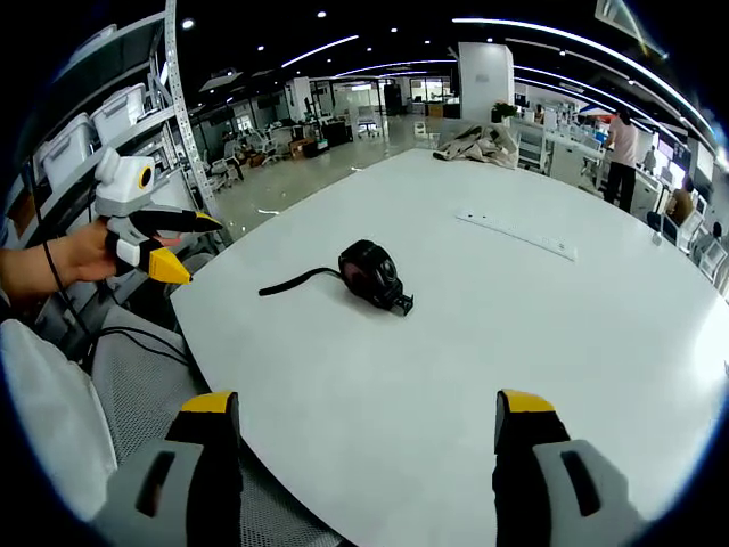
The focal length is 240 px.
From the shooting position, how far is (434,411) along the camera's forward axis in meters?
0.233

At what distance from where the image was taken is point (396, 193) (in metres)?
0.650

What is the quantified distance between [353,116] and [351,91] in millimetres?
733

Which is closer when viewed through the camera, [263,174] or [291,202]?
[291,202]

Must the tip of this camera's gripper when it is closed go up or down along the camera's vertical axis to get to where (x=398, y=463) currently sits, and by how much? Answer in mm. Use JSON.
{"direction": "down", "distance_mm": 125}

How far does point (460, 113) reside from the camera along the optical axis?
4.241 m

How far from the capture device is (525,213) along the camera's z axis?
0.517 metres

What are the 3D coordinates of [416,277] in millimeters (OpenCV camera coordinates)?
(78, -7, 391)

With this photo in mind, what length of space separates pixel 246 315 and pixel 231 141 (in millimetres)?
4918

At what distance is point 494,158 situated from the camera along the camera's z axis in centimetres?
82.9

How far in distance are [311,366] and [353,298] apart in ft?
0.418

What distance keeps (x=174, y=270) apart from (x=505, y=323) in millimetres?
403

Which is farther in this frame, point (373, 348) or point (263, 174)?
point (263, 174)

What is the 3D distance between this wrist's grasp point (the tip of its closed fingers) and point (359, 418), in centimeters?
14.5

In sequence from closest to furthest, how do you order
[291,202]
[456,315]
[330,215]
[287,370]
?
[287,370]
[456,315]
[330,215]
[291,202]

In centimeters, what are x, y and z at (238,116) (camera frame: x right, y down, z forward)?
(-311.7, -395.8, 414.6)

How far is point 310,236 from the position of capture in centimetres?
52.6

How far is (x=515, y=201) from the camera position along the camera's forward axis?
57.1 centimetres

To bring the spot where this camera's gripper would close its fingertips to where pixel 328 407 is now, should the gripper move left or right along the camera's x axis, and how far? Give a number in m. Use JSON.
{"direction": "left", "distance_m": 0.051}

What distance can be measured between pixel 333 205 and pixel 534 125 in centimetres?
297.5

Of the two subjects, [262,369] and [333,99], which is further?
[333,99]

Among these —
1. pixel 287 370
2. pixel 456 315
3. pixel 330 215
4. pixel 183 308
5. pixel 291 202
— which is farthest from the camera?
pixel 291 202

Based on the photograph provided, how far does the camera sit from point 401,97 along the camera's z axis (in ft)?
15.615

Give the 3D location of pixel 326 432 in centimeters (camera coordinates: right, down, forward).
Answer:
(-4.7, 16.8, 22.8)

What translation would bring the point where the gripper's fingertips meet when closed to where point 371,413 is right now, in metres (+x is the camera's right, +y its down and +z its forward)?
(0.000, 0.085, 0.116)

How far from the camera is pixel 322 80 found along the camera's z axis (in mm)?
4211

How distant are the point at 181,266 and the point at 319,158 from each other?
4.442 meters
